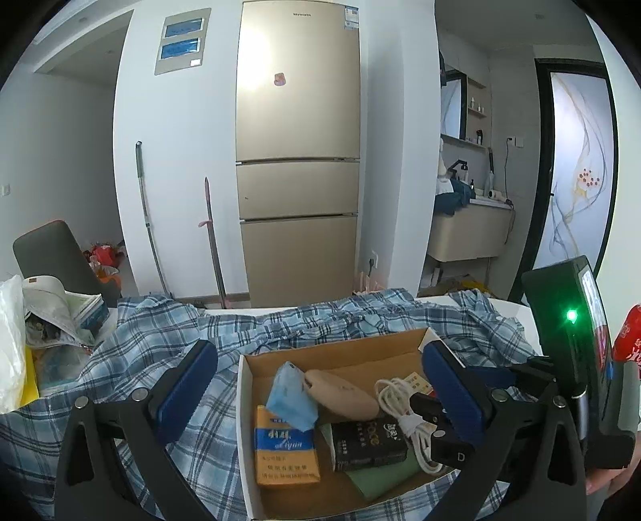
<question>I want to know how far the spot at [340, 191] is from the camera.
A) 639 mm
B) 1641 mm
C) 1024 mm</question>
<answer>C)</answer>
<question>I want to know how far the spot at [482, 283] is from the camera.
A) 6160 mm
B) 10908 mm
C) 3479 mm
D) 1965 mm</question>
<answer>D)</answer>
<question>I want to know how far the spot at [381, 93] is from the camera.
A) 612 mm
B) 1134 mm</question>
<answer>B)</answer>
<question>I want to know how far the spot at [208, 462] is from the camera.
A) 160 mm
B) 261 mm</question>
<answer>A)</answer>
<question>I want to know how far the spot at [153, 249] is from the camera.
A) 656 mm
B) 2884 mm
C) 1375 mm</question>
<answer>C)</answer>
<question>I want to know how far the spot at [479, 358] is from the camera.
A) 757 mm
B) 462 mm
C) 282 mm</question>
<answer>C)</answer>
